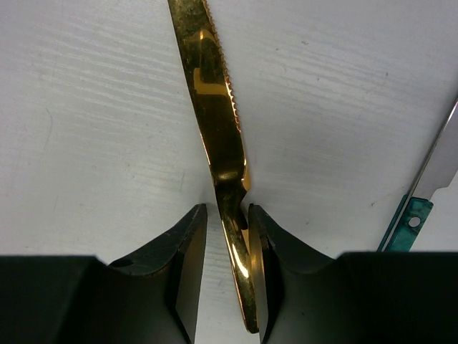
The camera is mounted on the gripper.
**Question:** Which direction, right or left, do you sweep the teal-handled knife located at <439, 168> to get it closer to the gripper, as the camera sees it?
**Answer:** Left.

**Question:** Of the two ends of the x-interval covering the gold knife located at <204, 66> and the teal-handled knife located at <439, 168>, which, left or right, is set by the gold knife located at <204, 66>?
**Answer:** Left.

